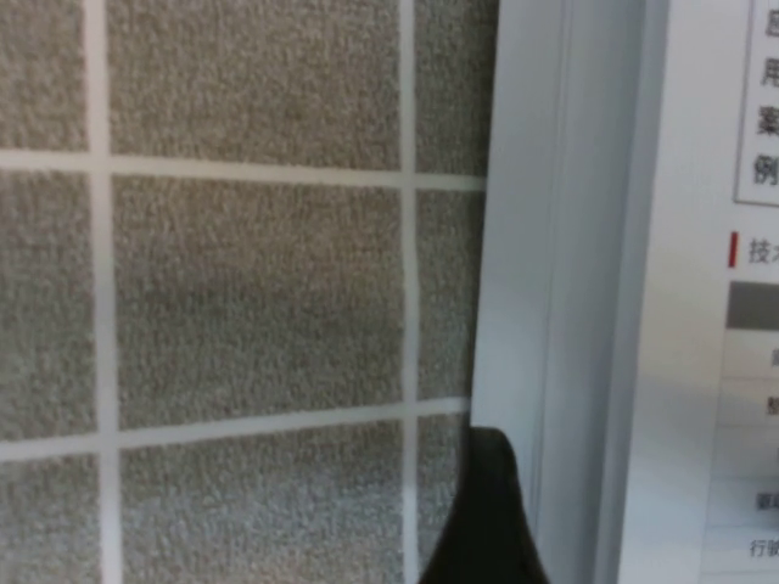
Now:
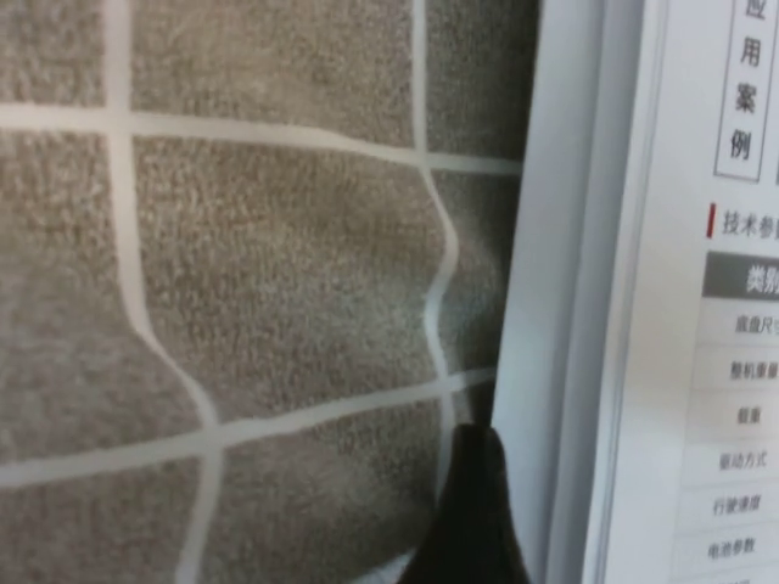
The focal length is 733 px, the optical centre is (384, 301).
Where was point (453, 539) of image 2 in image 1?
on the gripper
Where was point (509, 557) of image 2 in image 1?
on the gripper
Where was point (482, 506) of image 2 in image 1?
on the gripper
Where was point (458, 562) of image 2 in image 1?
on the gripper
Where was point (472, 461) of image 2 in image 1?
on the gripper
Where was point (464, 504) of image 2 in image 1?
on the gripper
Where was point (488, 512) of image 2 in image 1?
on the gripper
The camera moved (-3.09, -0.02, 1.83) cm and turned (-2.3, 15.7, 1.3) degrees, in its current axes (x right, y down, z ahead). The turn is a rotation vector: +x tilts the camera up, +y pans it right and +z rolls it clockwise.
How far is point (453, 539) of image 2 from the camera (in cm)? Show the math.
Match in image 1: it moves with the camera, so can't triangulate
Estimated depth ≈ 8.1 cm
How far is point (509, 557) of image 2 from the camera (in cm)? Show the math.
Match in image 1: it moves with the camera, so can't triangulate
Estimated depth ≈ 7.8 cm
